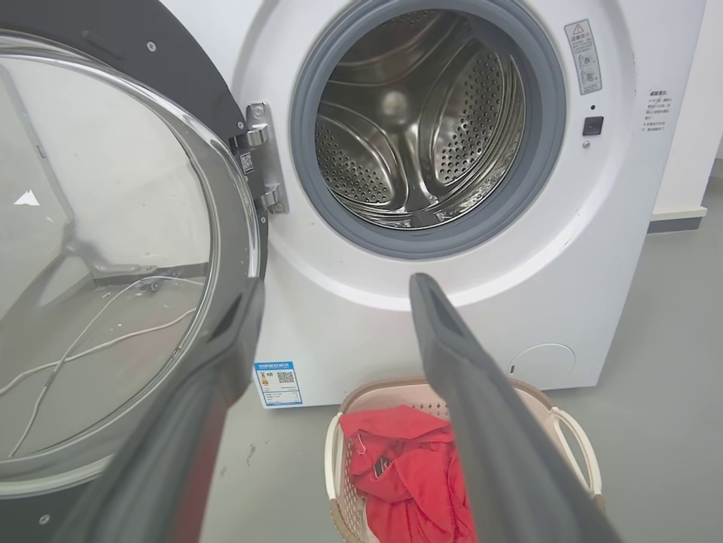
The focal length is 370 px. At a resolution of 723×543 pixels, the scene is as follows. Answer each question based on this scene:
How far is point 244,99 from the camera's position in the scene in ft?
1.430

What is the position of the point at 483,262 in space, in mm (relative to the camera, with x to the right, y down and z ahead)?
(179, -13, 549)

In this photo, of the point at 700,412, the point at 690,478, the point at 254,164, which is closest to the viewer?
the point at 254,164

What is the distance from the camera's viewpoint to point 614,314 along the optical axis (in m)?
0.580

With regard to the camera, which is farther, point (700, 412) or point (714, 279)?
point (714, 279)

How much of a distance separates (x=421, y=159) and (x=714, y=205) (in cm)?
121.3

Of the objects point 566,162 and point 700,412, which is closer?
point 566,162

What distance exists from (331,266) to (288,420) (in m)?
0.337

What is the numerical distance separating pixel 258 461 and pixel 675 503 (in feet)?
2.084

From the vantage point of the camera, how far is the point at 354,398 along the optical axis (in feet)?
1.783

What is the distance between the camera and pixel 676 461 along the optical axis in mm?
564

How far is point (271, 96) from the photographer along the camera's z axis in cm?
43.7

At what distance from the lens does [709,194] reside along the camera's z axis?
1.347m

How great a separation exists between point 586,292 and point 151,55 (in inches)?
24.21

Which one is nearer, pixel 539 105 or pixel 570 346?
pixel 539 105

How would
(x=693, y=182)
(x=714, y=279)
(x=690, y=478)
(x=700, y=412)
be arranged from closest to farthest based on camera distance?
(x=690, y=478)
(x=700, y=412)
(x=714, y=279)
(x=693, y=182)

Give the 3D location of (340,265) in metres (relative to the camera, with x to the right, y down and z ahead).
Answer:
(-0.032, -0.009, 0.551)

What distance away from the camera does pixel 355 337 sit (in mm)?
599

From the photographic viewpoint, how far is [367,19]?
39.5 cm

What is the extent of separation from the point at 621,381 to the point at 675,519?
25.3 cm

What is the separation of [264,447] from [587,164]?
2.212 ft

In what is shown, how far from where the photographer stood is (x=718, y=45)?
89.4 centimetres

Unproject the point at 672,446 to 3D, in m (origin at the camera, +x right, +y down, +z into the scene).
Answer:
(0.498, 0.281, 0.584)
